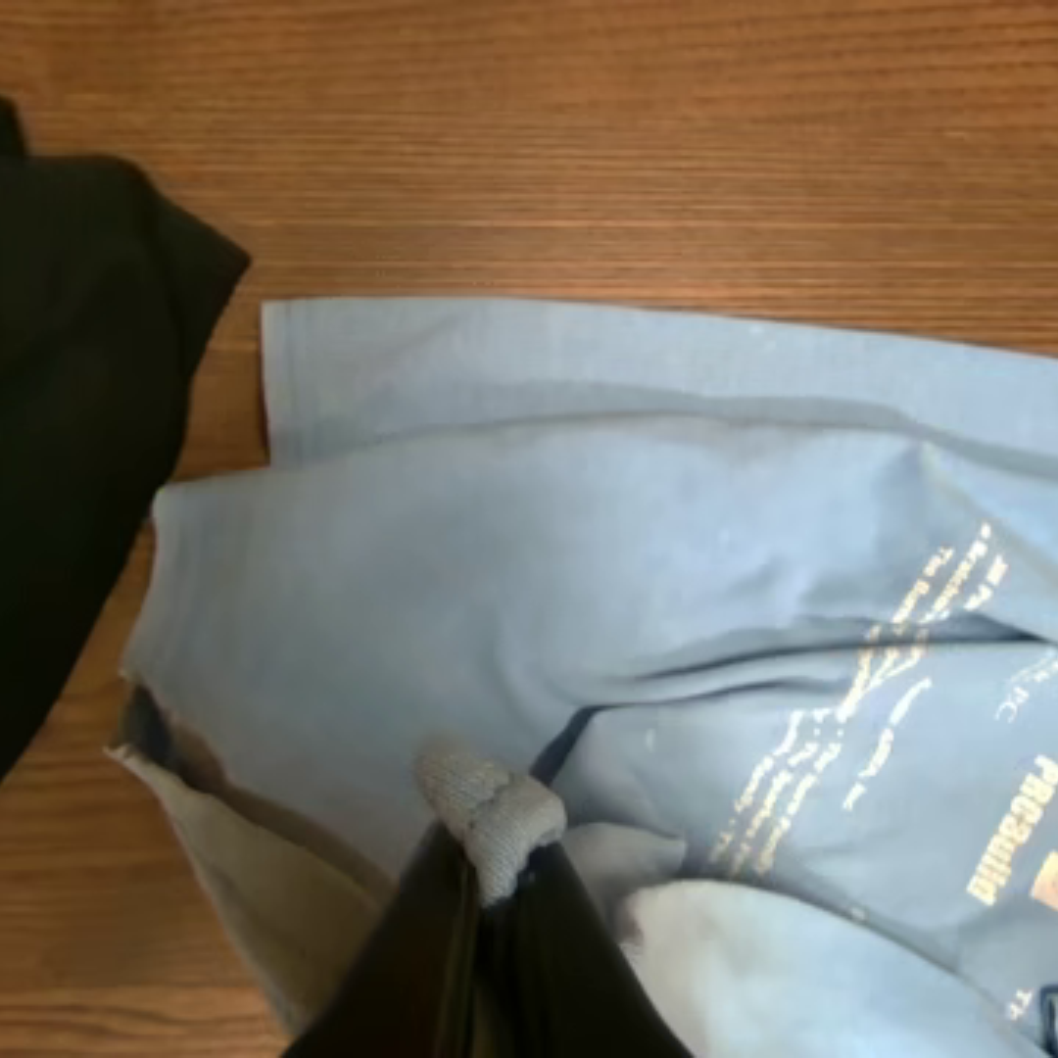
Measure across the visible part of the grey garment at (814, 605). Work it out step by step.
True size ~ 19.5 cm
Edges: (768, 887), (859, 336)
Size in pixels = sqrt((859 - 768)**2 + (887 - 336)**2) = 558 px
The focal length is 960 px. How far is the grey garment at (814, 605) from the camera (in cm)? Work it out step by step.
Distance = focal length * true size / size in pixels = 960 * 19.5 / 558 = 33.5 cm
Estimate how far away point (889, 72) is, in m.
0.334
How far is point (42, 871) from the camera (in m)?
0.313
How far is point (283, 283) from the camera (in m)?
0.317
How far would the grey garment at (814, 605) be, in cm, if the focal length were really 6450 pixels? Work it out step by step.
Distance = focal length * true size / size in pixels = 6450 * 19.5 / 558 = 225.4 cm
